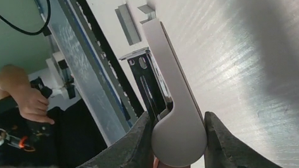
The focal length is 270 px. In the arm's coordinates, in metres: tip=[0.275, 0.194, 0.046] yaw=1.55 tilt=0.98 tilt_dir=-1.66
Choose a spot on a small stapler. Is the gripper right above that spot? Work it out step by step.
Small stapler: at (173, 92)
Spot straight below the gripper: (225, 92)
Gap right in the picture ≈ 0.007 m, after correcting for the viewing angle (in raw pixels, the point is left of the landing spot)
Gap up in the picture ≈ 0.032 m
Picture right, in the arm's axes = (cos(yaw), sin(yaw)) = (cos(1.55), sin(1.55)) = (0.021, 1.000)
Picture up, in the arm's axes = (-sin(yaw), cos(yaw)) = (-1.000, 0.021)
Move = gap right × picture right + gap up × picture up = 0.007 × (0.021, 1.000) + 0.032 × (-1.000, 0.021) = (-0.032, 0.008) m
Target = tip + move = (0.275, 0.194) + (-0.032, 0.008) = (0.243, 0.202) m
Distance to move = √((-0.032)² + 0.008²) = 0.033 m
Lined up (within 0.02 m)? 0.033 ≥ 0.02, so no
